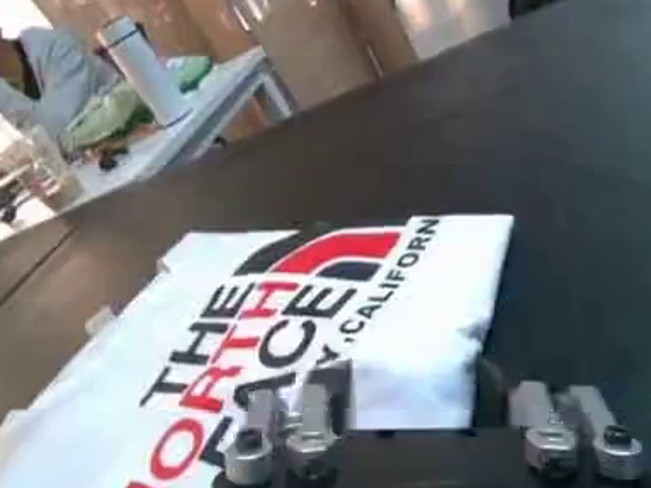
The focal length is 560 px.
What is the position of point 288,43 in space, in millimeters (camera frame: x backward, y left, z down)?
(-2341, 150, -835)

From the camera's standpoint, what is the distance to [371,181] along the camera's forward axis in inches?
17.02

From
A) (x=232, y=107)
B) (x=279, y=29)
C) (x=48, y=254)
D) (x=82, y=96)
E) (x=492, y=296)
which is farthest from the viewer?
(x=279, y=29)

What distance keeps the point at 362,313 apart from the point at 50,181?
0.817m

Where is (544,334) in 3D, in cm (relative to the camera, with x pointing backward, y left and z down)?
(-22.5, -9.2, 3.8)

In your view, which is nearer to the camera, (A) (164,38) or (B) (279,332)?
(B) (279,332)

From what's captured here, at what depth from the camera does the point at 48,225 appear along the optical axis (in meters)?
0.917

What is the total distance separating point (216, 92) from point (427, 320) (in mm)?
964

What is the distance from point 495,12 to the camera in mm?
3333

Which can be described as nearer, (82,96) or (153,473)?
(153,473)

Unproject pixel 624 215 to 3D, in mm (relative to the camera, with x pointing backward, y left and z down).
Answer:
(-256, -146, -14)

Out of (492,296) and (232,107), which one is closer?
(492,296)

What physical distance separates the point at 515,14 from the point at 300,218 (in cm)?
133.9

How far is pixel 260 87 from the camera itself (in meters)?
1.313

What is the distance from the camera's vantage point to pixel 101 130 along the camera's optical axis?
1152 millimetres

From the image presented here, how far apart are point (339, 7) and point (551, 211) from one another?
7.978 feet

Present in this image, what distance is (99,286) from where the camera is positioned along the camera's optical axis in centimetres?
57.5

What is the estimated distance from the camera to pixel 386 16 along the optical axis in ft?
7.165

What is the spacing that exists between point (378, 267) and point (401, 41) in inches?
82.09

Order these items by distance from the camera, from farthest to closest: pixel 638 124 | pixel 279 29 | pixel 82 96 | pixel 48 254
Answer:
pixel 279 29 → pixel 82 96 → pixel 48 254 → pixel 638 124

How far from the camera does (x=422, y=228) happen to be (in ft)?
1.081

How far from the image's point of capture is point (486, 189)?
0.338 m

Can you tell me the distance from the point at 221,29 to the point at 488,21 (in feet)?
5.763
